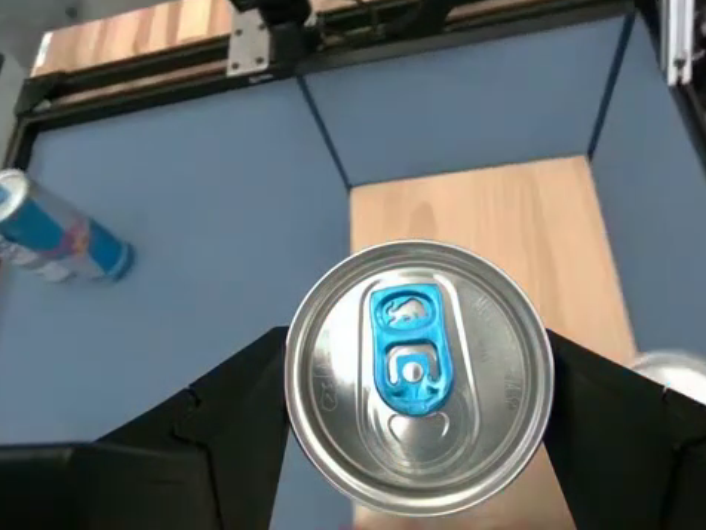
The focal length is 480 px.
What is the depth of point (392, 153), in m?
0.489
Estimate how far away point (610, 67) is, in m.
0.479
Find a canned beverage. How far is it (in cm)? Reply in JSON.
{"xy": [17, 208], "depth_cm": 38.1}
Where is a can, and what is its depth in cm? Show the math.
Location: (419, 357)
Edges: (285, 378), (552, 378)
Size in the image = 552 − 285 = 267 px
Actual size ≈ 4.9 cm
Depth = focal length × actual size / size in the image = 480 × 4.9 / 267 = 8.8 cm
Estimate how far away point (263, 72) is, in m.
0.550
